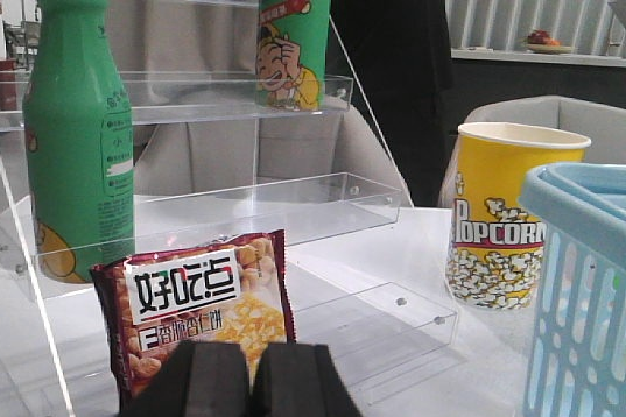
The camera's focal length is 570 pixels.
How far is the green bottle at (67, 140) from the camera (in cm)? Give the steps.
Real size: about 6.4 cm
Endpoints: (25, 143), (132, 136)
Size in the image = sqrt((132 - 25)^2 + (143 - 136)^2) = 107 px
Distance from the camera = focal length * real size / size in the image = 570 * 6.4 / 107 = 34.1 cm
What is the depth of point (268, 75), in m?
0.533
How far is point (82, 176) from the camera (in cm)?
35.1
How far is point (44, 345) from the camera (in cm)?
49.4
